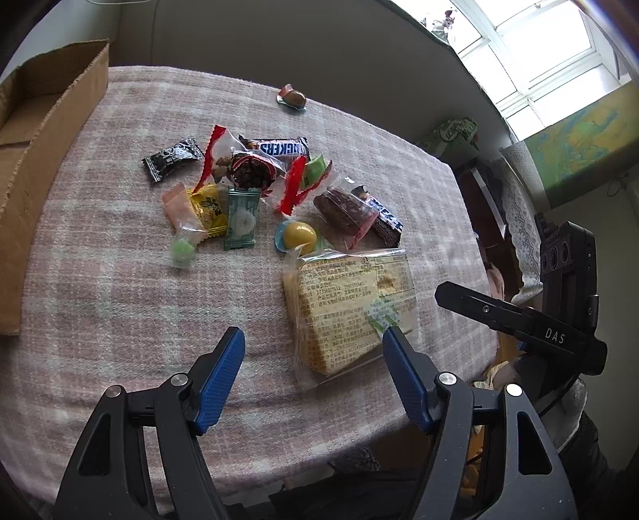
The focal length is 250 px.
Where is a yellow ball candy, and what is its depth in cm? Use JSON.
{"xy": [298, 233], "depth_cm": 19.3}
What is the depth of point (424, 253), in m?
0.301
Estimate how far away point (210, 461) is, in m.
0.118
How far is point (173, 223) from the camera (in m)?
0.154
